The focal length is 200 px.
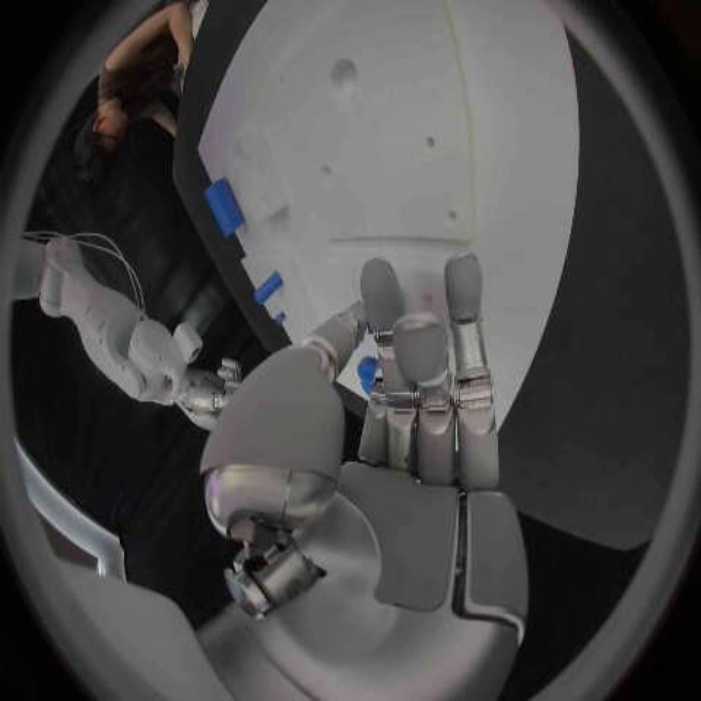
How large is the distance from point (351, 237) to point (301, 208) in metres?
0.054

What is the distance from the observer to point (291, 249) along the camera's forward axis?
0.195 meters

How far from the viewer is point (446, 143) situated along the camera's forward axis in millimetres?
64

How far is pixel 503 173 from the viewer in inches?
2.43

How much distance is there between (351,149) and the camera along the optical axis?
0.092m

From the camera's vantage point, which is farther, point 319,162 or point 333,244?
point 333,244

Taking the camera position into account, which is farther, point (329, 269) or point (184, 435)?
point (184, 435)

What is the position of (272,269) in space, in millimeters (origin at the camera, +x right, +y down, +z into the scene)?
(-102, -81, 229)

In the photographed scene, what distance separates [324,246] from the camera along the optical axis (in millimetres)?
162

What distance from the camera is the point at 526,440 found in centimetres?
16.0

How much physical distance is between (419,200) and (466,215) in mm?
25

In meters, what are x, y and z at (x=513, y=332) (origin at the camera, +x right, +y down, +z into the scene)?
(0.103, -0.010, 0.106)

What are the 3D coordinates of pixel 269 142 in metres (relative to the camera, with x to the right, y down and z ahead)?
(-0.069, -0.136, 0.120)

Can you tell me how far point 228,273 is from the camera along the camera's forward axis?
0.438 metres

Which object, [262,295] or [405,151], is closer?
[405,151]

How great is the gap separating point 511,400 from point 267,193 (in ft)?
0.831

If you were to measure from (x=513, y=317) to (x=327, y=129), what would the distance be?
0.145 meters

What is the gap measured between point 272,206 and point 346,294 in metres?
0.093

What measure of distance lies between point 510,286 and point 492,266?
1.4 cm

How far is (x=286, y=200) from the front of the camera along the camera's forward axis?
152mm

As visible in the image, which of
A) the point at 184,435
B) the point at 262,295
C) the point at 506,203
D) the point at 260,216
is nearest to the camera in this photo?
the point at 506,203

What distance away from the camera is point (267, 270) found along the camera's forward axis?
23.9 centimetres

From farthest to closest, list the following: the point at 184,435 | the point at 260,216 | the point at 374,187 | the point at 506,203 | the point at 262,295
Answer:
the point at 184,435 > the point at 262,295 > the point at 260,216 > the point at 374,187 > the point at 506,203
